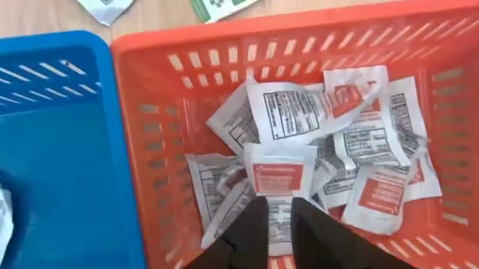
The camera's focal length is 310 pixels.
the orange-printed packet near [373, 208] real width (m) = 0.03
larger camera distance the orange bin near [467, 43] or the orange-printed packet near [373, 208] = orange-printed packet
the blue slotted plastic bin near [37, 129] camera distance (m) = 0.15
